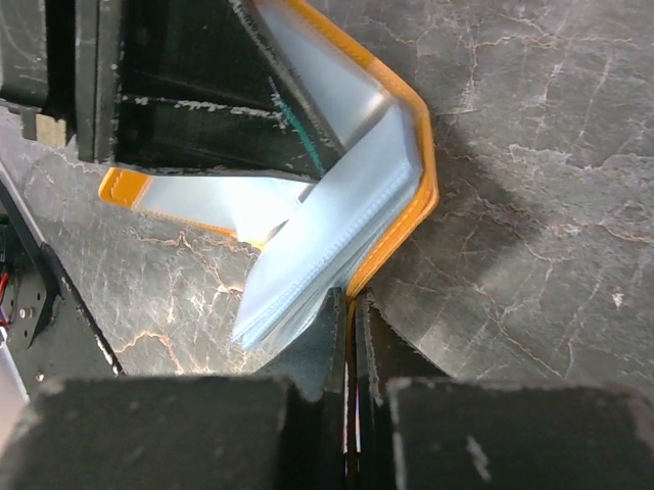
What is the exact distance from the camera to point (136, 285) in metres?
0.302

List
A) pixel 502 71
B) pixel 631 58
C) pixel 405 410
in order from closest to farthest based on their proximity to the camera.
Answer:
pixel 405 410 < pixel 631 58 < pixel 502 71

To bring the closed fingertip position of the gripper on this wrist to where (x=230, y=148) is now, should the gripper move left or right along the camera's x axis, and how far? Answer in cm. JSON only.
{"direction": "left", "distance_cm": 4.1}

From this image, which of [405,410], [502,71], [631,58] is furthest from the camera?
[502,71]

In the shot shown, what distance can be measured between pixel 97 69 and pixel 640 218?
0.159 metres

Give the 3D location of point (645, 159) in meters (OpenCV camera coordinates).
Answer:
(0.097, -0.026, 0.127)

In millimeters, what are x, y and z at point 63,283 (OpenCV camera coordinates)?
(-211, 31, 369)

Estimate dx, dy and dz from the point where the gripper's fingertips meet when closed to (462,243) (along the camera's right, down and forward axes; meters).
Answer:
(0.042, -0.018, 0.014)

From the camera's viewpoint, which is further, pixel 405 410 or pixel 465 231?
pixel 465 231

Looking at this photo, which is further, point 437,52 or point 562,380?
point 437,52

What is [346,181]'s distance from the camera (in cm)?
14.9

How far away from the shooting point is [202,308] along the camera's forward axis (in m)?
0.258

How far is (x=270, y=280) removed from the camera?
164 mm

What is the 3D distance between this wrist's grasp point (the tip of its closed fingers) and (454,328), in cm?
4.4

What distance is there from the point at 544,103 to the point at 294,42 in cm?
8.8

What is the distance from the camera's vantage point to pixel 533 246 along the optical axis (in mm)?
146

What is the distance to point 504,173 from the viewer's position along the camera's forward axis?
154 mm

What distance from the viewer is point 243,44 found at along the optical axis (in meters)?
0.132

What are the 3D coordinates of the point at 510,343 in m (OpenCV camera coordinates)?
(0.065, 0.035, 0.151)

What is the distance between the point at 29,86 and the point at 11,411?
41.7 centimetres

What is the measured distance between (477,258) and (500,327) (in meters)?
0.026

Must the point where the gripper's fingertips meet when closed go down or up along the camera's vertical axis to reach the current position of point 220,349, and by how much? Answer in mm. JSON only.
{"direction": "down", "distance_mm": 40}

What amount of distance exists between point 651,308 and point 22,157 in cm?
49.7

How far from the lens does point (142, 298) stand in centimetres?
29.7

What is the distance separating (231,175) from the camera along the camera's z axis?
0.502 ft

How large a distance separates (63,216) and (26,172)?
92 mm
